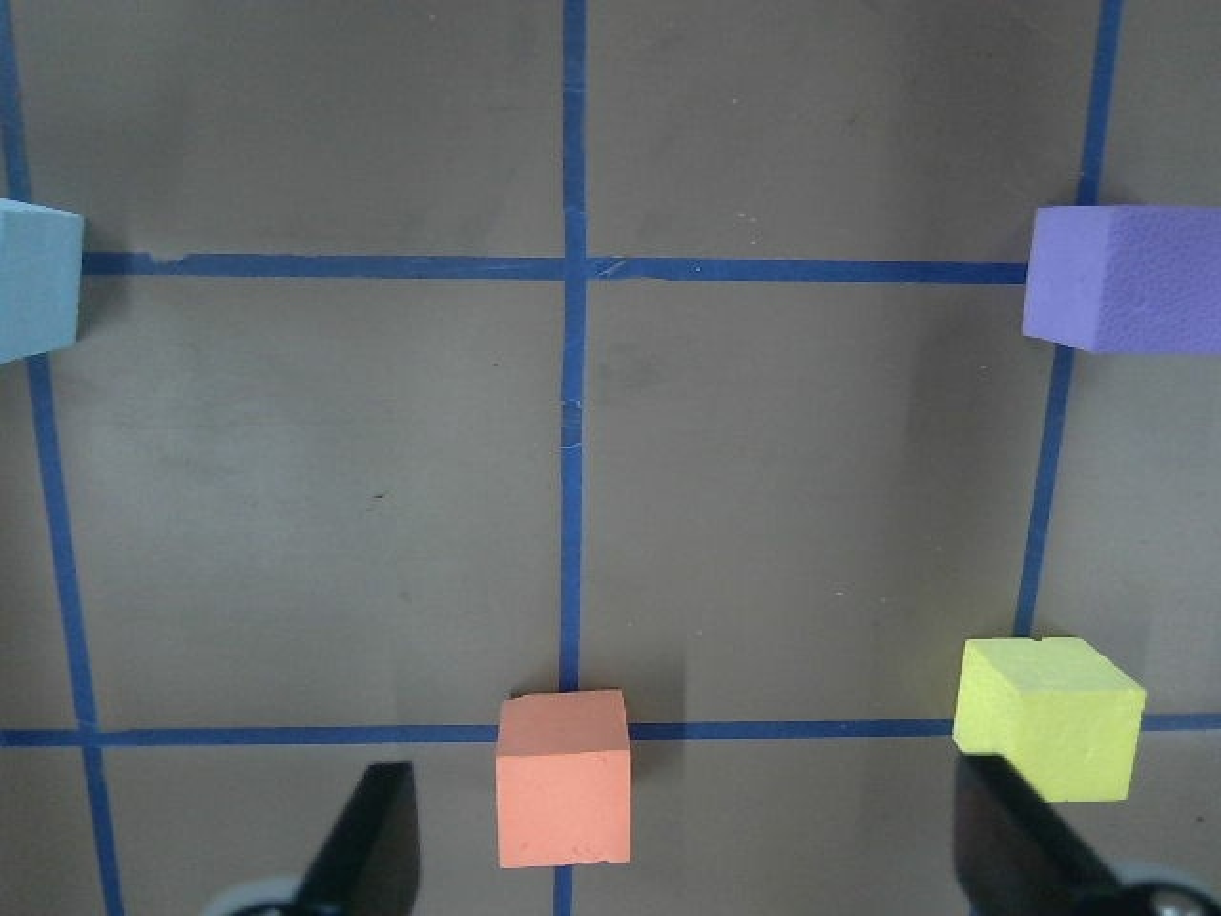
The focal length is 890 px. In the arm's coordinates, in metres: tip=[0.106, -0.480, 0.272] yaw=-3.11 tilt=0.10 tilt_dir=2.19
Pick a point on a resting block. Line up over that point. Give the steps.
Resting block: at (561, 745)
Where the gripper would land: (612, 475)
Offset right in the image ≈ -0.029 m
Offset up in the image ≈ -0.116 m
Image right, in the arm's axes = (cos(yaw), sin(yaw)) = (cos(-3.11), sin(-3.11)) = (-1.000, -0.032)
Image up, in the arm's axes = (-sin(yaw), cos(yaw)) = (0.032, -1.000)
Move = offset right * image right + offset up * image up = -0.029 * (-1.000, -0.032) + (-0.116) * (0.032, -1.000) = (0.025, 0.117) m
Goal = tip + move = (0.106, -0.480) + (0.025, 0.117) = (0.131, -0.363) m
Length of the move = sqrt(0.025^2 + 0.117^2) = 0.120 m
Lined up before moving (within 0.02 m)? 0.120 >= 0.02, so no
